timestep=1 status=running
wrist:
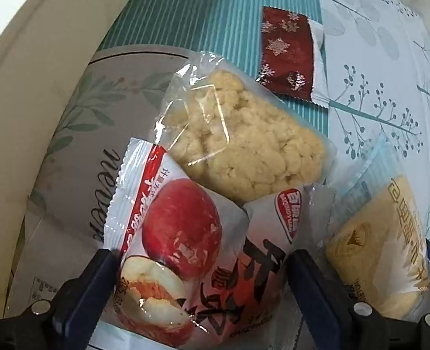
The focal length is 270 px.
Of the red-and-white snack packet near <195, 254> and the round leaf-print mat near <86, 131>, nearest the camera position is the red-and-white snack packet.
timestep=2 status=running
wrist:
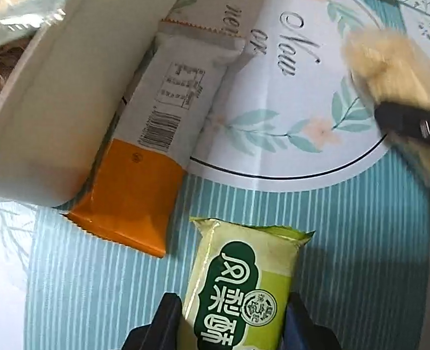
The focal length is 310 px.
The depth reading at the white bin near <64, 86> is 3.6 inches.
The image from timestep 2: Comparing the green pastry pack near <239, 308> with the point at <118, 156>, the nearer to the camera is the green pastry pack near <239, 308>.
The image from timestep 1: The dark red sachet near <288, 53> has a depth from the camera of 6.4 inches.
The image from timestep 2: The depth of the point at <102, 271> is 5.3 inches.
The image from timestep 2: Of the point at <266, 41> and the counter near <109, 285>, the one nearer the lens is the counter near <109, 285>.
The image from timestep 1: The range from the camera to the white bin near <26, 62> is 3.3 inches.
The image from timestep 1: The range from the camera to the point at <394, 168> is 7.4 inches.
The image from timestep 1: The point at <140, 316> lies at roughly 3.6 inches from the camera.
